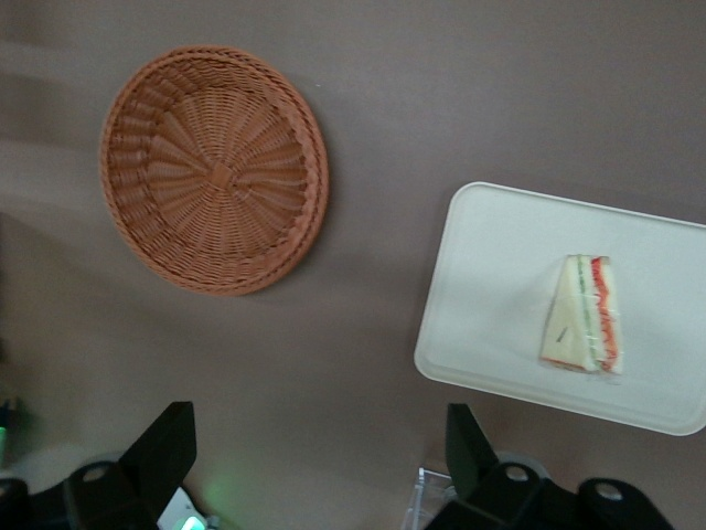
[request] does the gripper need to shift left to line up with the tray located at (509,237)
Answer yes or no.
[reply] no
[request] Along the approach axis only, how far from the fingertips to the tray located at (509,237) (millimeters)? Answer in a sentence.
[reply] Ignoring sideways offset, the tray located at (509,237) is ahead of the fingertips along the tool axis by 377 mm.
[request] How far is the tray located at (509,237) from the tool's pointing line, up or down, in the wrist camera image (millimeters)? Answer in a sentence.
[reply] The up/down offset of the tray located at (509,237) from the tool axis, in the gripper's own frame, is 31 mm up.
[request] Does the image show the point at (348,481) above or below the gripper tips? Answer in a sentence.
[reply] The point at (348,481) appears below the gripper tips in the image.
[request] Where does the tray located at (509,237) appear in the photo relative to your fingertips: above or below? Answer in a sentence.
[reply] The tray located at (509,237) appears above the fingertips in the photo.
